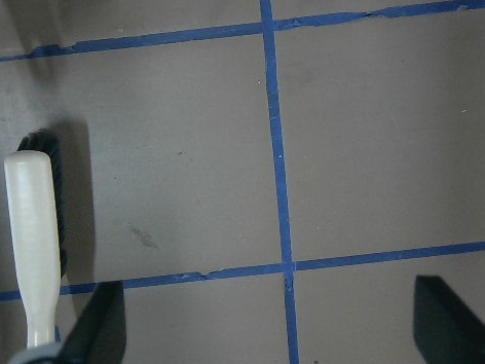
Ignoring sideways offset, the brush handle at (28, 169) is ahead of the fingertips along the tool axis by 9.3 in.
From the hand's current position, the brush handle at (28, 169) is to the left.
